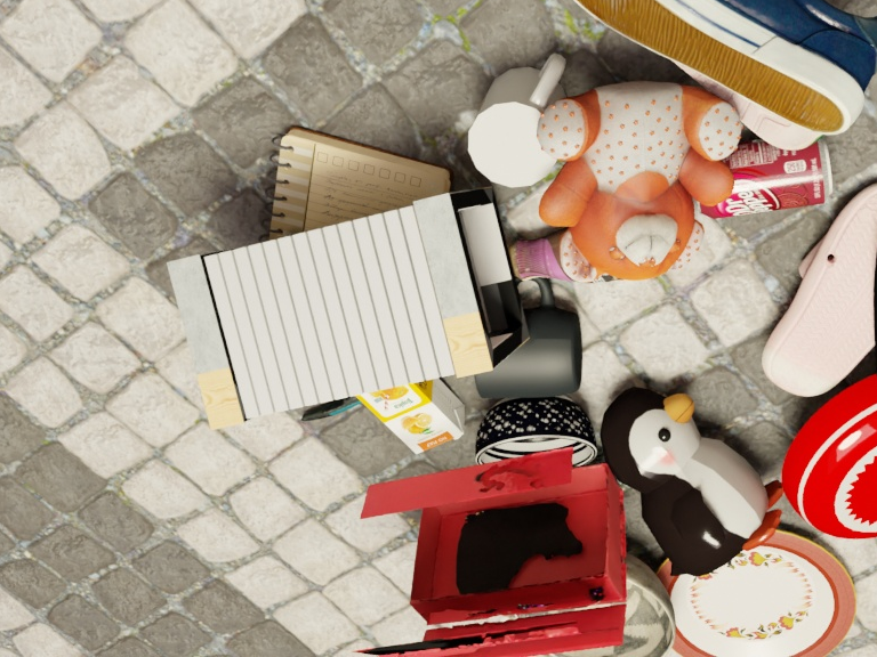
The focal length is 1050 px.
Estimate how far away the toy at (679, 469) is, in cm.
103.4
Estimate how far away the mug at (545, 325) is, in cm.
100.5
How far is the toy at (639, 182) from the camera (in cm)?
85.4
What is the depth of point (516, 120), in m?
0.848
